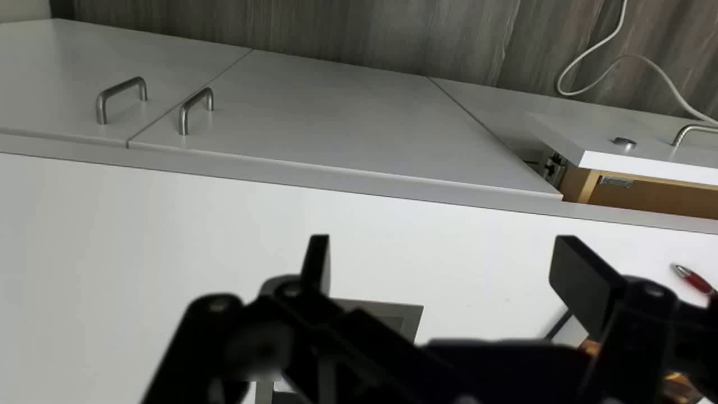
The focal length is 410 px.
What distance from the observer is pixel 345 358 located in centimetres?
8.7

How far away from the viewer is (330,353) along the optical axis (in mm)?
92

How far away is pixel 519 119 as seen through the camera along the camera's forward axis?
763mm

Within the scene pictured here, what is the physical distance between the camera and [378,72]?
0.992m

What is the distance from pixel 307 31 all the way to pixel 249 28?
14.9 centimetres

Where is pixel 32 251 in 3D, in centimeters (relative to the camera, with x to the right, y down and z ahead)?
(-29.3, 4.3, 36.7)

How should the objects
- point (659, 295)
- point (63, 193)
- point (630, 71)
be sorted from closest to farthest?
point (659, 295)
point (63, 193)
point (630, 71)

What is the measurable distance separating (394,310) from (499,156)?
25.1 centimetres

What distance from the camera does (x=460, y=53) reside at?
1153 millimetres

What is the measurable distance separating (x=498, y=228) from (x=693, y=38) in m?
1.254

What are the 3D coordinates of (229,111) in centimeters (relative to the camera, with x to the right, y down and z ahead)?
(-16.6, -11.5, 51.7)

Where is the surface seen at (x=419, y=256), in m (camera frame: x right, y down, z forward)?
(0.056, 0.051, 0.400)

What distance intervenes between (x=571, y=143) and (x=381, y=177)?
21.5 centimetres

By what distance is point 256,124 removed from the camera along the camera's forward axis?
0.485 m

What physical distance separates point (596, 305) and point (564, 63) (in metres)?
1.252

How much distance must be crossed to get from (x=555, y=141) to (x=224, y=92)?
0.444 metres

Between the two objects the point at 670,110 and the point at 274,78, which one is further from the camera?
the point at 670,110

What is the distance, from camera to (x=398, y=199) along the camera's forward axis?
371mm

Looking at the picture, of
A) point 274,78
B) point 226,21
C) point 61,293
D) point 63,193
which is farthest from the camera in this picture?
point 226,21

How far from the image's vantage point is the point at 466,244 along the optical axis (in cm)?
39.8

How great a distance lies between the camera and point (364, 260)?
0.397 metres

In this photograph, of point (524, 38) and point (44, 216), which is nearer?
point (44, 216)

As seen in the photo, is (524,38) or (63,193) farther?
(524,38)
